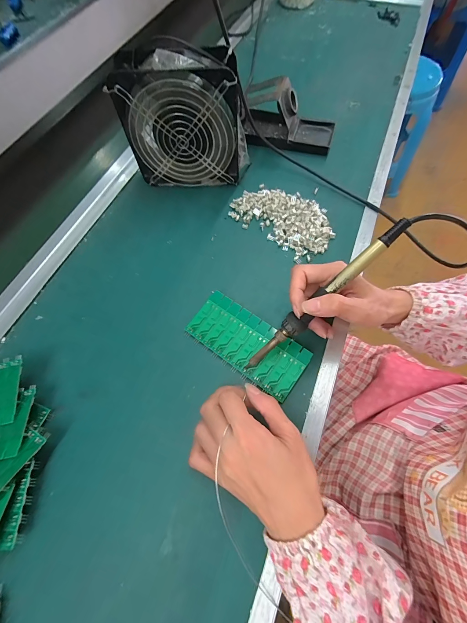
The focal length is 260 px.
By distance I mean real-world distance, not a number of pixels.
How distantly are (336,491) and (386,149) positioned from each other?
1.752ft

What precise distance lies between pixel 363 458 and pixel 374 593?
17.5 centimetres

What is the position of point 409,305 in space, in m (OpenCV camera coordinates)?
(0.185, -0.006, 0.276)

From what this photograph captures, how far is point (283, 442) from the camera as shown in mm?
219

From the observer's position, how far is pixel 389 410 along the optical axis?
37.3 centimetres

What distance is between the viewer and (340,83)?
1.717 ft

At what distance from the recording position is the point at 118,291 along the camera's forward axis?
1.167 feet

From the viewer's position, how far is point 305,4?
0.676 meters

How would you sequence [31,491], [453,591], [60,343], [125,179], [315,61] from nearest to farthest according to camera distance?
[453,591] < [31,491] < [60,343] < [125,179] < [315,61]

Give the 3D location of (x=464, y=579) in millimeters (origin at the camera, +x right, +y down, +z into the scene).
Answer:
(161, 186, 182)

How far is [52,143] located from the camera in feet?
1.671

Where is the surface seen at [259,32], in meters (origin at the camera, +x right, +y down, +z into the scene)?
(0.059, -0.643, 0.606)

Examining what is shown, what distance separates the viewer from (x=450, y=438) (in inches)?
11.37

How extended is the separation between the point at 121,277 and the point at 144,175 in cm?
17.5

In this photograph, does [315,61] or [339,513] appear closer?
[339,513]

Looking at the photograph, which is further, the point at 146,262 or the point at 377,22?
the point at 377,22

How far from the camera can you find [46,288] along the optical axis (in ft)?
1.160

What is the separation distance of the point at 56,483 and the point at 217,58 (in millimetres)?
500

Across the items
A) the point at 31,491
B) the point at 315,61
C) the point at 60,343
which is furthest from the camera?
the point at 315,61

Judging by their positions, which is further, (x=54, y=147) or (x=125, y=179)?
(x=54, y=147)

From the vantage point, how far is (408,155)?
127.2 cm

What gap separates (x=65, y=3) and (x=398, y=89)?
954mm

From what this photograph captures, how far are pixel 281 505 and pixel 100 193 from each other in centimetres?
46.8
